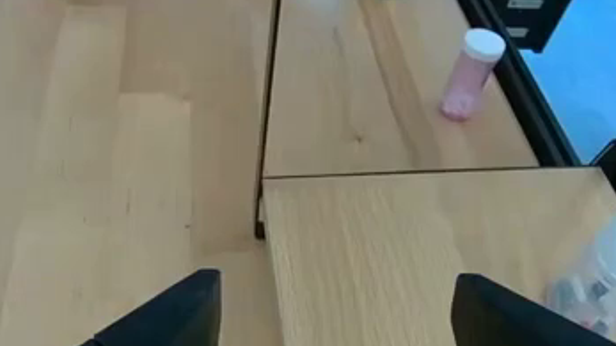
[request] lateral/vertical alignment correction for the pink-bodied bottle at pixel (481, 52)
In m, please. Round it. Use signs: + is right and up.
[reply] (0.11, 0.02)
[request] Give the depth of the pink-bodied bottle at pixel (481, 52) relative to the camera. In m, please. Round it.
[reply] 0.36
